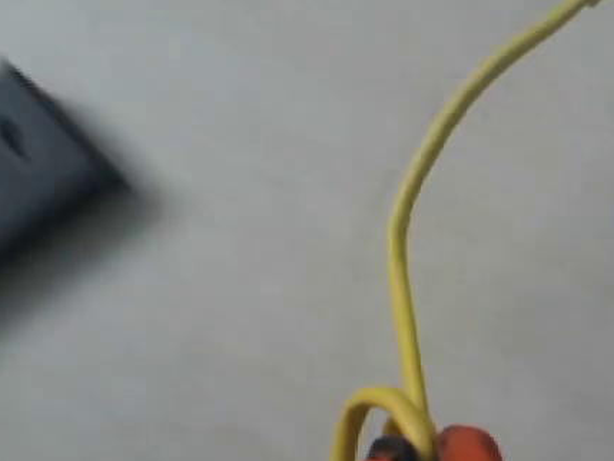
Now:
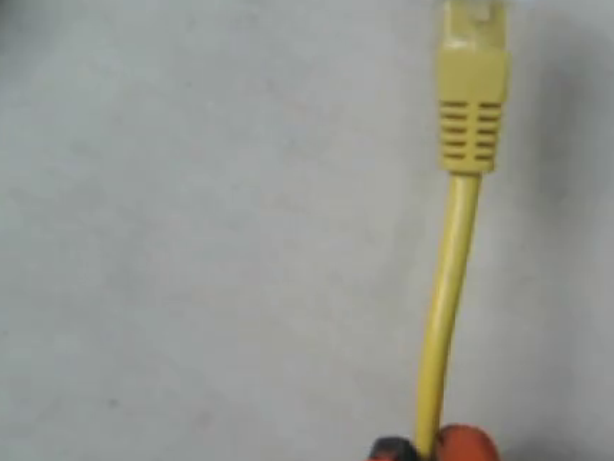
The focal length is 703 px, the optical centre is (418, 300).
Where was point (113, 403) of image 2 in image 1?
[156, 405]
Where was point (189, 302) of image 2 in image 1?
[209, 339]
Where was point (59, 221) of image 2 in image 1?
[134, 287]
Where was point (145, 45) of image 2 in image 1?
[195, 185]
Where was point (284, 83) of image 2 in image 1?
[275, 206]
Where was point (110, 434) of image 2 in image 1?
[152, 426]
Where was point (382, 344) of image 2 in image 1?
[333, 367]
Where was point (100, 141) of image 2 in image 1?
[164, 239]
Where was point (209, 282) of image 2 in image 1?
[223, 326]
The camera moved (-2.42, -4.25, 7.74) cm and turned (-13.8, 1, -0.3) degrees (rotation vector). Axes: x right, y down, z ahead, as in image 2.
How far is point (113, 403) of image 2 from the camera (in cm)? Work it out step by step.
Same point in image 1: (156, 405)
Lens distortion: small
Without the rotation = (156, 405) rotated by (13.8, -1, 0.3) degrees = (144, 233)
Parallax in y = 233 - 403 = -170 px
Pixels from centre = 233 - 300 = -67 px
Depth = (focal length · move down - pixels from centre · move ahead) / parallax = (703 · (-4.25) - (-67) · 7.74) / (-170) = (-2987.75 - (-518.58)) / (-170) = -2469.17 / (-170) = 14.5 cm
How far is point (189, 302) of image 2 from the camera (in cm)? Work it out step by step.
Same point in image 1: (209, 339)
Lens distortion: small
Without the rotation = (209, 339) rotated by (13.8, -1, 0.3) degrees = (192, 167)
Parallax in y = 167 - 302 = -135 px
Pixels from centre = 167 - 300 = -133 px
Depth = (focal length · move down - pixels from centre · move ahead) / parallax = (703 · (-4.25) - (-133) · 7.74) / (-135) = (-2987.75 - (-1029.42)) / (-135) = -1958.33 / (-135) = 14.5 cm
